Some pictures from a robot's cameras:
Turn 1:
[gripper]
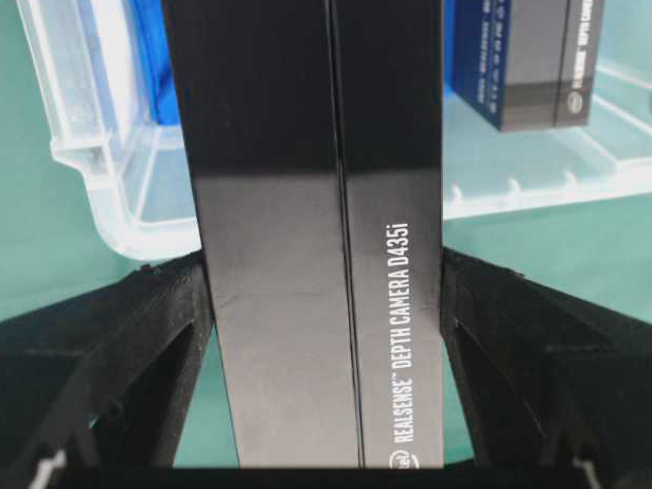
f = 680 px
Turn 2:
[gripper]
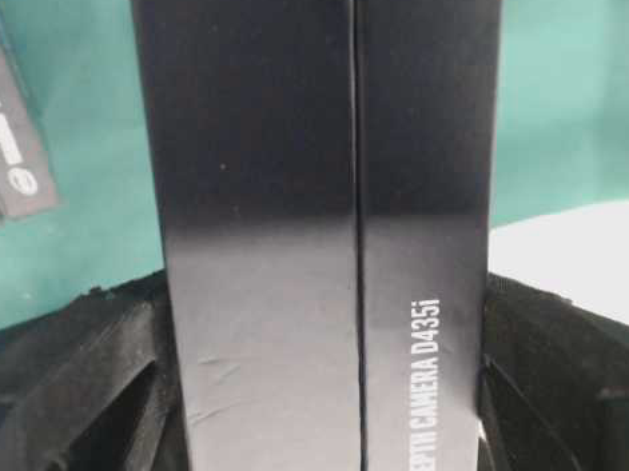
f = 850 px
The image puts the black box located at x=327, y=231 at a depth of 13 cm.
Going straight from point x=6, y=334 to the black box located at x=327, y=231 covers 5 cm.
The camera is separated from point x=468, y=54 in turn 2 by 12 cm.
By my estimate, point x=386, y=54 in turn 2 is 12 cm from the camera.
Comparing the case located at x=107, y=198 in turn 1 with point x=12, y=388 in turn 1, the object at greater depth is the case located at x=107, y=198 in turn 1.
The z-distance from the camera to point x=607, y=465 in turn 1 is 9 cm.
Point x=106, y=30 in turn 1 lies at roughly 31 cm from the camera.
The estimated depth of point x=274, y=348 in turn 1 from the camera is 16 cm.
